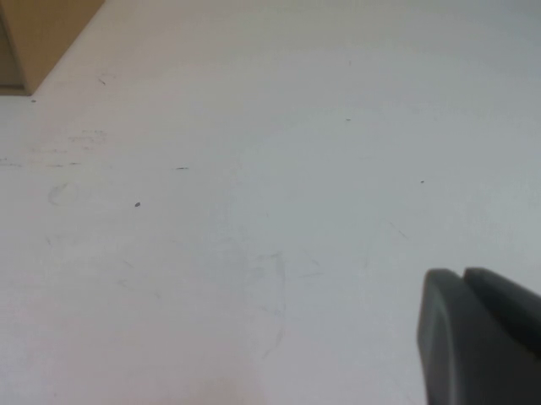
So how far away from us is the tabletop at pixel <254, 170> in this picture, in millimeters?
375 millimeters
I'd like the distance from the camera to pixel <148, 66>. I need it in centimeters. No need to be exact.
50 centimeters
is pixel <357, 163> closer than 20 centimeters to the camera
no
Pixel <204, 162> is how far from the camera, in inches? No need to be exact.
15 inches
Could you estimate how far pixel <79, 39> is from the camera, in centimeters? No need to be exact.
55 centimeters
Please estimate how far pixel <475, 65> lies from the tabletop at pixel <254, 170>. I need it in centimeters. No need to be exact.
27 centimeters
